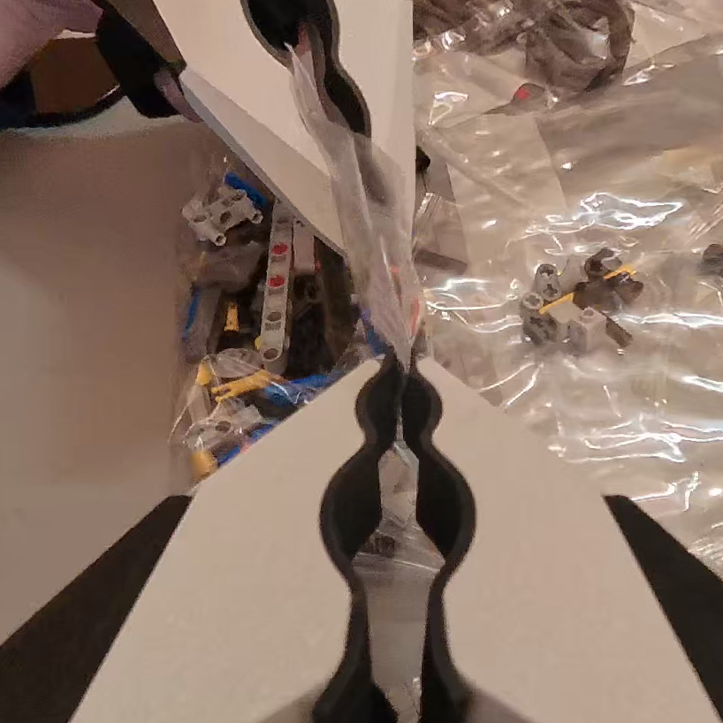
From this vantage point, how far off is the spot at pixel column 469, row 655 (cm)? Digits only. 7.0
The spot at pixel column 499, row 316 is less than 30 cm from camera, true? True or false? True
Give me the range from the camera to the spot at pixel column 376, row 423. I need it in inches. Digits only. 4.6
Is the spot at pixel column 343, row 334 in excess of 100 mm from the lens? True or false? True
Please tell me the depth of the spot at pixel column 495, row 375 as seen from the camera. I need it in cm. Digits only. 23.2
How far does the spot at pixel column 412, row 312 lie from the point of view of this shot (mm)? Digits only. 164
